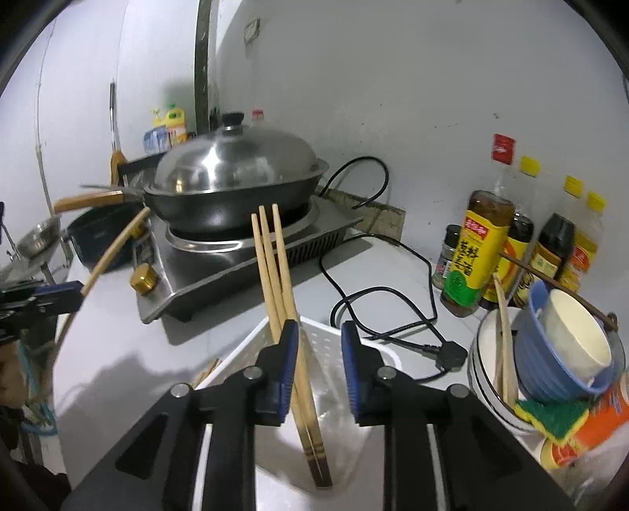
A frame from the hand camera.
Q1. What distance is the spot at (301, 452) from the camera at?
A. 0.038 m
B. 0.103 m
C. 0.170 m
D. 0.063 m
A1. C

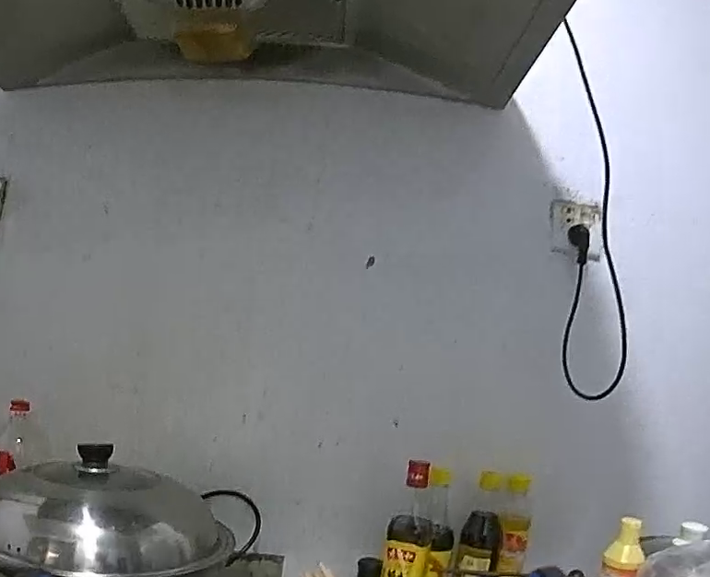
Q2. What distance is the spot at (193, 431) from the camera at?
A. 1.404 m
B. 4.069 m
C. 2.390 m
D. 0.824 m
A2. D

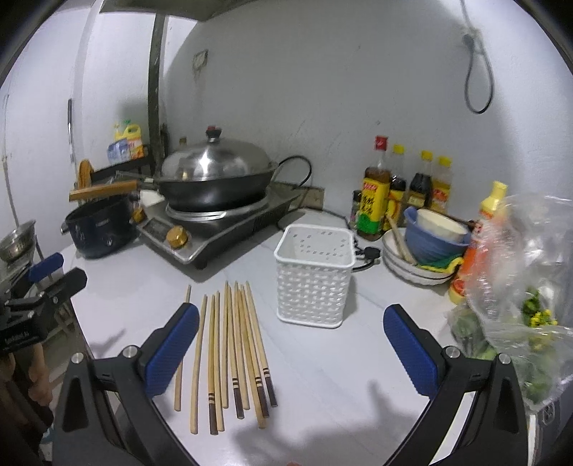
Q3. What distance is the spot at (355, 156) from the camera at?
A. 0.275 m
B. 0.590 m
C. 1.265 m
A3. B

